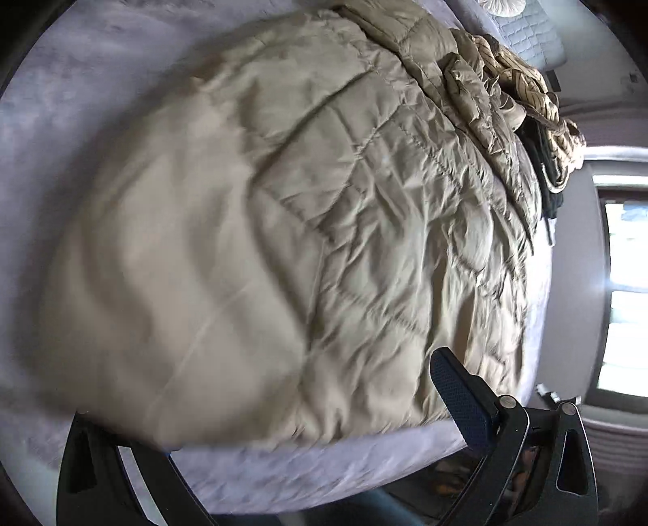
Point to the padded beige jacket, then give the depth in meters. -> (284, 227), 0.092 meters
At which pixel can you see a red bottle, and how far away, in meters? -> not found
